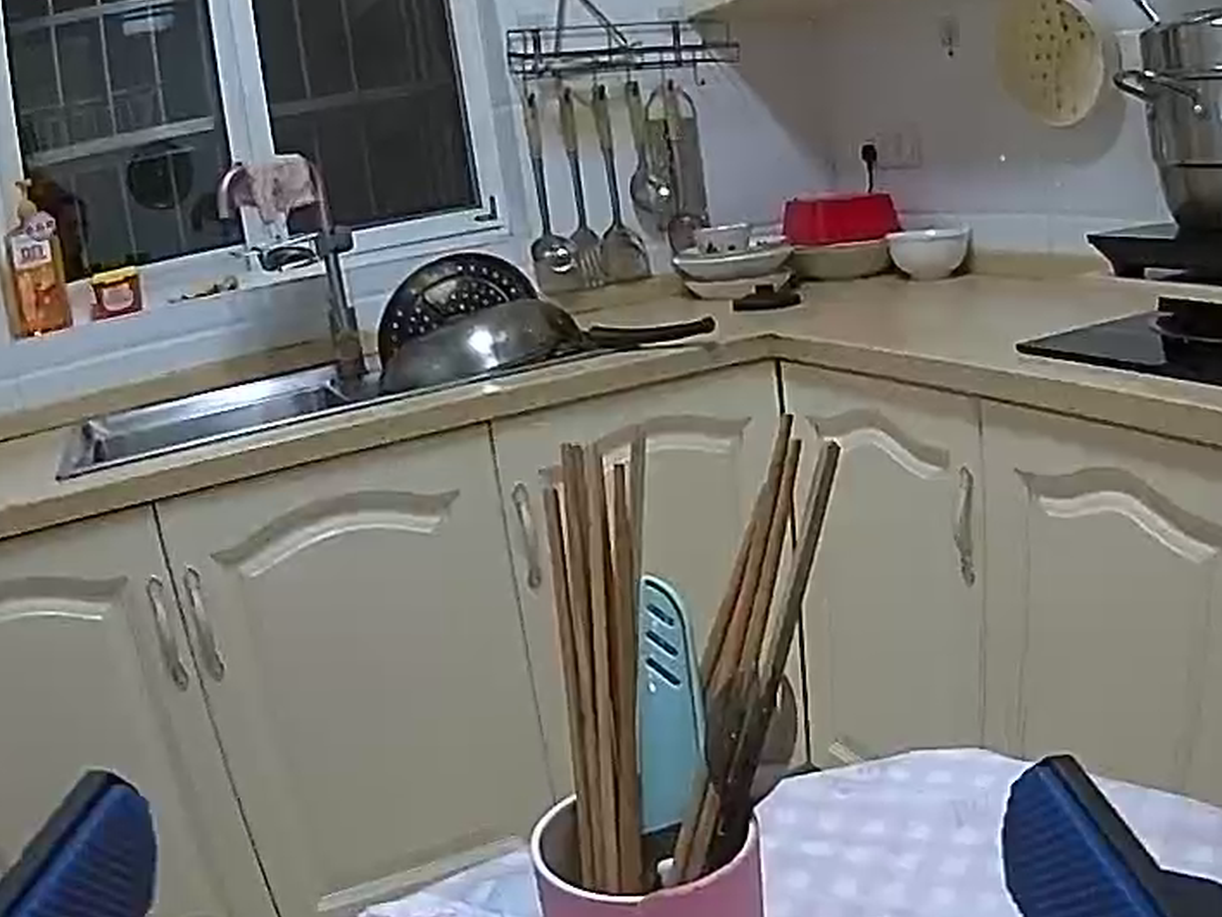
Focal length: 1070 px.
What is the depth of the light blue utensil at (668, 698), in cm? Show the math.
Physical size: about 9.6 cm
Edge pixels: (664, 580), (674, 832)
Apparent size = sqrt((674 - 664)^2 + (832 - 580)^2) = 252 px
Distance from the camera = focal length * physical size / apparent size = 1070 * 9.6 / 252 = 40.8 cm
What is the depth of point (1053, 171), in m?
1.603
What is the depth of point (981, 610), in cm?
120.8
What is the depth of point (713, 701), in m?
0.382
